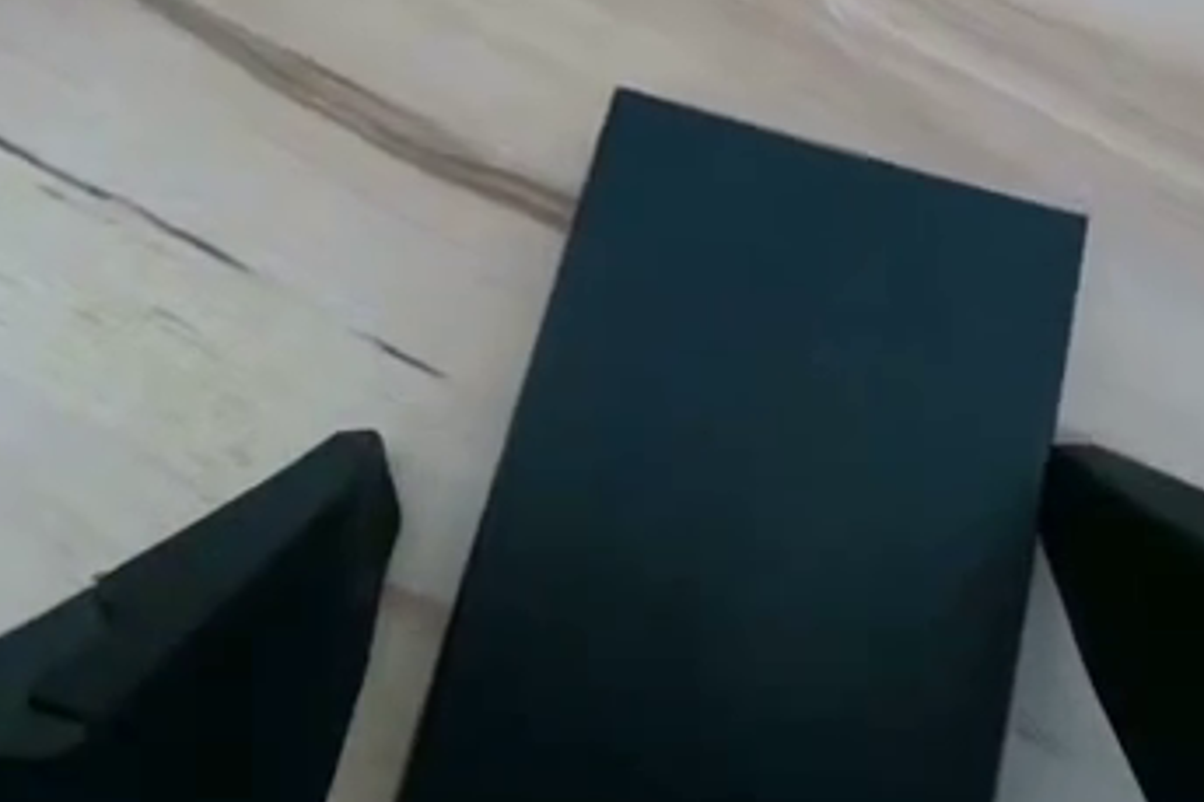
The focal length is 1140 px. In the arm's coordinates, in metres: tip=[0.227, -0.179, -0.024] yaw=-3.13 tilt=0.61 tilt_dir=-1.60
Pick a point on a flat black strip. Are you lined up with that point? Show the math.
Flat black strip: at (771, 520)
Going straight down, the gripper lands at: (744, 497)
Gap right in the image ≈ 0.001 m
Gap up in the image ≈ -0.003 m
Image right, in the arm's axes = (cos(yaw), sin(yaw)) = (cos(-3.13), sin(-3.13)) = (-1.000, -0.012)
Image up, in the arm's axes = (-sin(yaw), cos(yaw)) = (0.012, -1.000)
Move = gap right × image right + gap up × image up = 0.001 × (-1.000, -0.012) + (-0.003) × (0.012, -1.000) = (-0.001, 0.003) m
Target = tip + move = (0.227, -0.179) + (-0.001, 0.003) = (0.226, -0.176) m
Length of the move = √((-0.001)² + 0.003²) = 0.003 m
Lined up (within 0.02 m)? 0.003 < 0.02, so yes
